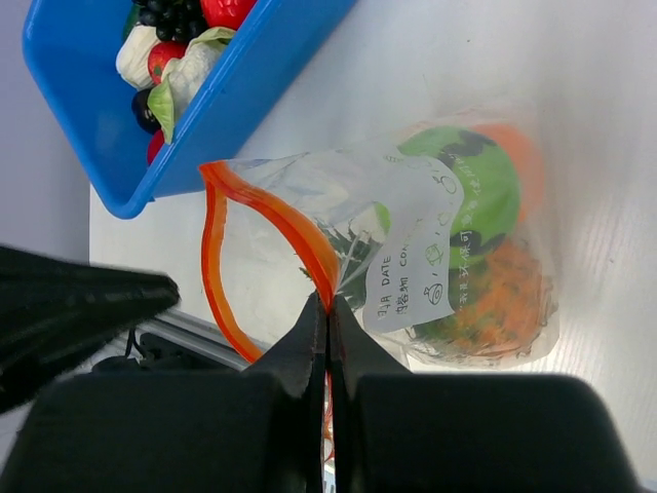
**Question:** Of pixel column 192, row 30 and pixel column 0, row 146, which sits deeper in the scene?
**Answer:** pixel column 0, row 146

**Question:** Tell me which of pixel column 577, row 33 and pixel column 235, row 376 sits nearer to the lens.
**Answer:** pixel column 235, row 376

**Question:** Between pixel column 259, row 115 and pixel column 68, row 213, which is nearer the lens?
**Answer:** pixel column 259, row 115

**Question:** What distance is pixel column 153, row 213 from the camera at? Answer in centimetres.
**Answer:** 60.0 centimeters

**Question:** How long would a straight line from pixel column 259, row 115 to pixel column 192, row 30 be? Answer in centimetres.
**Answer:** 11.9 centimeters

